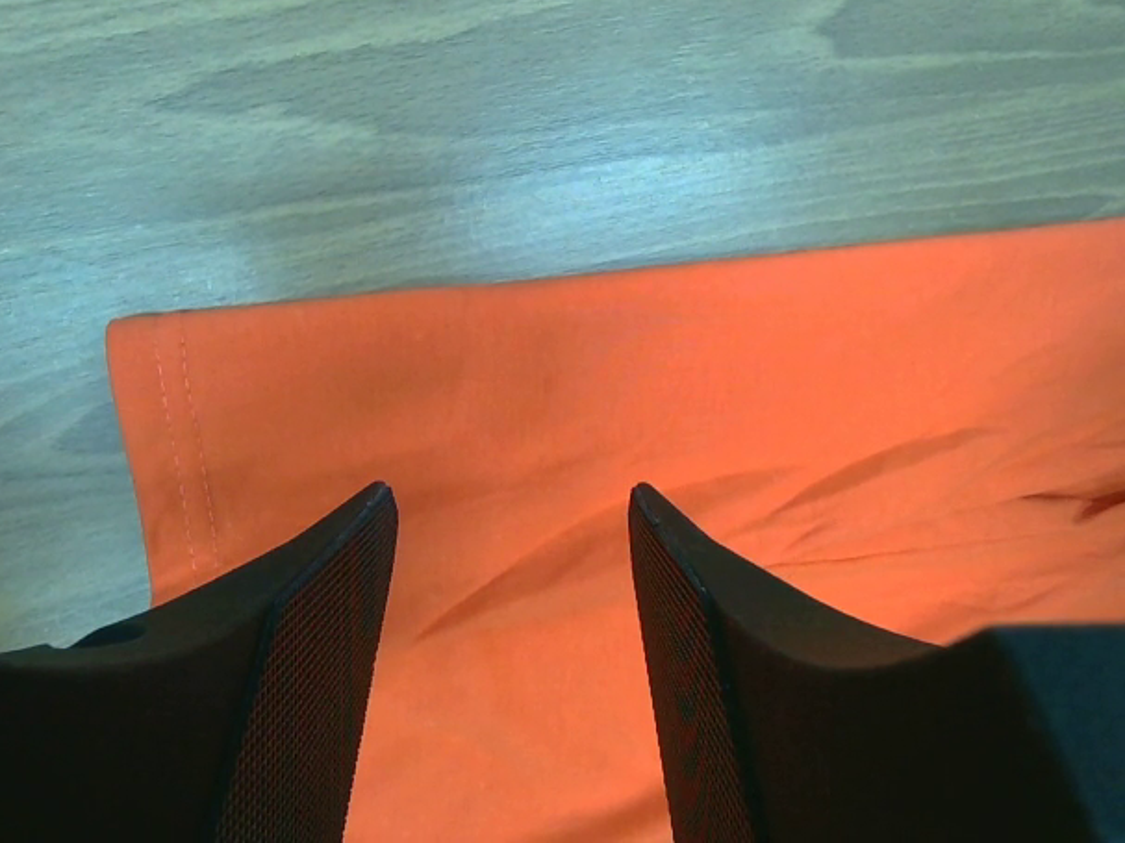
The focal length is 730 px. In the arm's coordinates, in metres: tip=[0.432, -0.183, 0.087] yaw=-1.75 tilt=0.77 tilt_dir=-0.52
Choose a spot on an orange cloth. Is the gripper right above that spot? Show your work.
Orange cloth: at (890, 421)
Going straight down, the gripper lands at: (447, 437)
Gap right in the picture ≈ 0.156 m
Gap up in the picture ≈ -0.004 m
Picture right, in the arm's axes = (cos(yaw), sin(yaw)) = (cos(-1.75), sin(-1.75)) = (-0.178, -0.984)
Picture up, in the arm's axes = (-sin(yaw), cos(yaw)) = (0.984, -0.178)
Move = gap right × picture right + gap up × picture up = 0.156 × (-0.178, -0.984) + (-0.004) × (0.984, -0.178) = (-0.032, -0.153) m
New position = tip + move = (0.432, -0.183) + (-0.032, -0.153) = (0.400, -0.336) m
Length of the move = √((-0.032)² + (-0.153)²) = 0.156 m
Lined up (within 0.02 m)? 0.156 ≥ 0.02, so no
